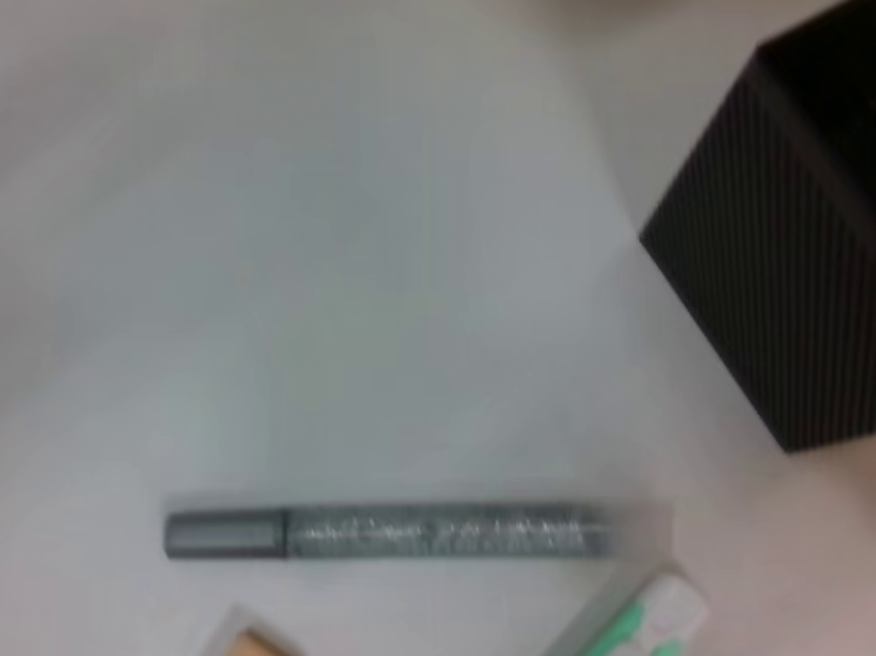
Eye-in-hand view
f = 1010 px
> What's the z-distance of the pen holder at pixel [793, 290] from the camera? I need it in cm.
21.0 centimetres
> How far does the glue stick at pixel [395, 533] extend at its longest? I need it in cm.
11.8 centimetres
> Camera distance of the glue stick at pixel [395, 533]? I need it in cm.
26.1 centimetres
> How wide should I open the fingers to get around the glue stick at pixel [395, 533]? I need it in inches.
0.5 inches
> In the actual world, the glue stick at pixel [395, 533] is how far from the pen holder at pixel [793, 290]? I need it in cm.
11.2 centimetres
